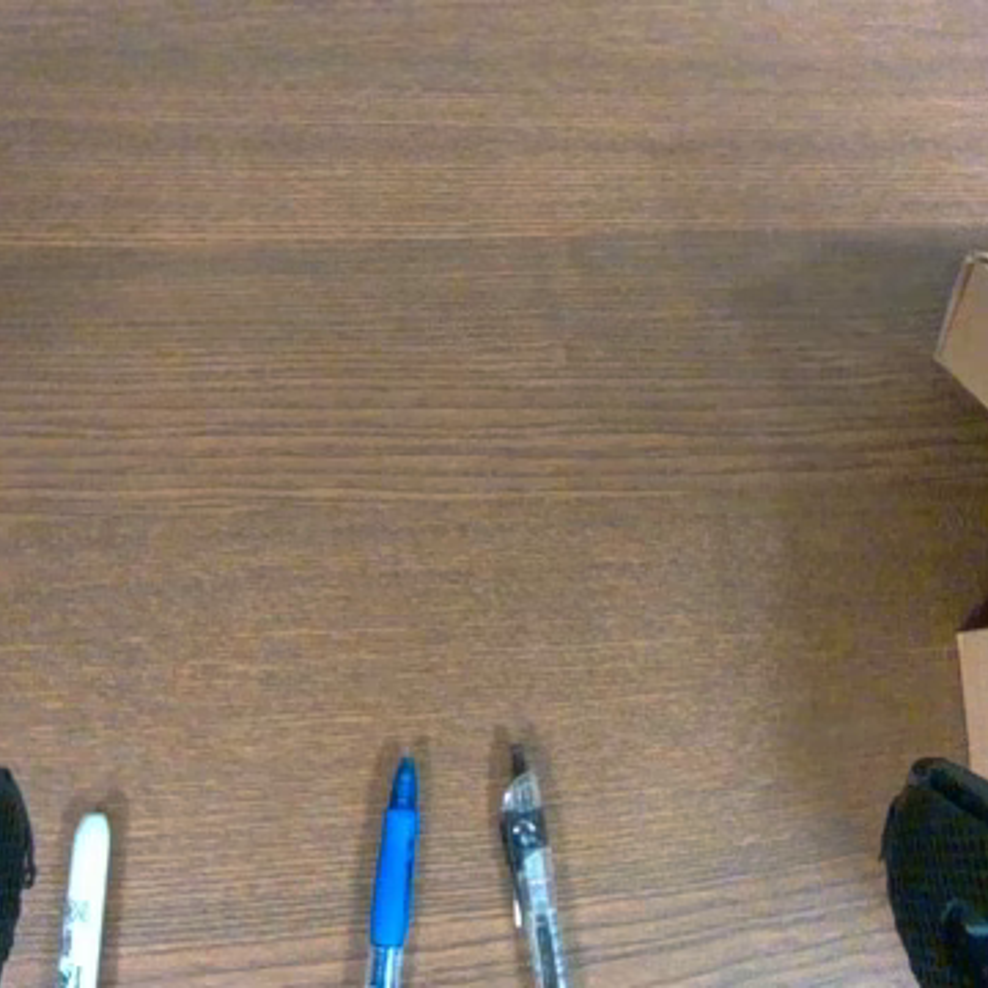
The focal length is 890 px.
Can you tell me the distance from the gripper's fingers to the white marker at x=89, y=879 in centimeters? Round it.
23
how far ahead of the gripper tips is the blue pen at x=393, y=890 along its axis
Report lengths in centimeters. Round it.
12
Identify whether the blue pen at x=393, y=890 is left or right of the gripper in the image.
left
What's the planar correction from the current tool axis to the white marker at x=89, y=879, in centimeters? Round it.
12 to the left / 16 down
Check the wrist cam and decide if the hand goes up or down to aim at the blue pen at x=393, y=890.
down
